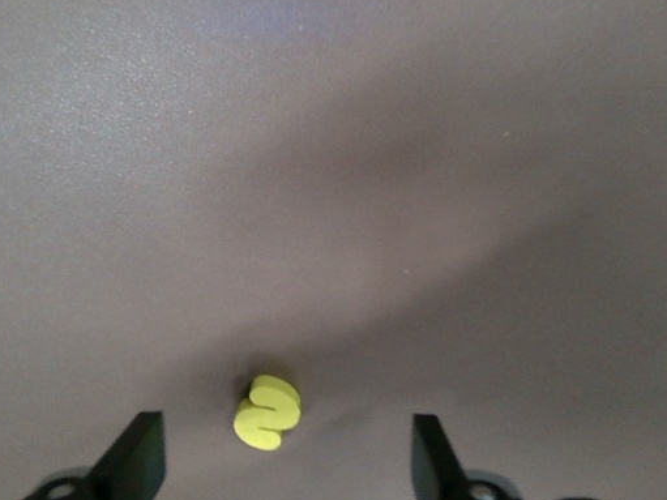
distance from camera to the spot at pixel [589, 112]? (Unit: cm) Around 16.2 centimetres
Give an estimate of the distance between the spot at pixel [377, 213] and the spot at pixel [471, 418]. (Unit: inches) Around 3.4 inches
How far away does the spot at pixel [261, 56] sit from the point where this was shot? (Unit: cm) Around 15.6 centimetres
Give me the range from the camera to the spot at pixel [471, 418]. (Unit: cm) Around 18.9 centimetres
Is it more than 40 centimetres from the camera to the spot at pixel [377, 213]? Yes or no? No
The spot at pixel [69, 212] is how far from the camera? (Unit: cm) Around 16.7 centimetres
